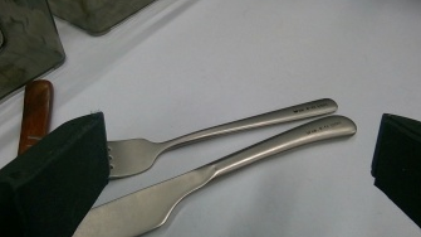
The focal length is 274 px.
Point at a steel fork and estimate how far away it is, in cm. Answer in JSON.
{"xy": [220, 134], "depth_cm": 17.3}
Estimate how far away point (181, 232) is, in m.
0.133
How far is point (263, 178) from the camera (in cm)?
15.7
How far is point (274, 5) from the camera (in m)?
0.293
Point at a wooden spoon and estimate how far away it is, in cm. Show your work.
Location: (34, 115)
Endpoints: (23, 116), (49, 118)
Apparent span = √((49 − 23)² + (118 − 116)²) = 26 px
Physical span ≈ 1.5 cm
Distance from the camera = focal length × physical span ÷ apparent span = 274 × 1.5 ÷ 26 = 15.8 cm
